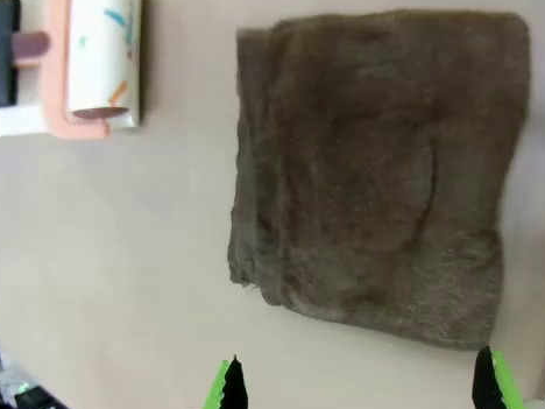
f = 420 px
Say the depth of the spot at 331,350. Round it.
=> 24 centimeters.
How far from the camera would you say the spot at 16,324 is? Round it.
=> 51 centimeters.
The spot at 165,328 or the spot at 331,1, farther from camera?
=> The spot at 165,328.
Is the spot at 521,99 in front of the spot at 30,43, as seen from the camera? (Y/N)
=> Y.
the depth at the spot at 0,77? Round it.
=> 24 centimeters.
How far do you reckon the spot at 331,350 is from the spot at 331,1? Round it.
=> 20 centimeters.
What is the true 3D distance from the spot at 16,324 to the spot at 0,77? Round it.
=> 41 centimeters.
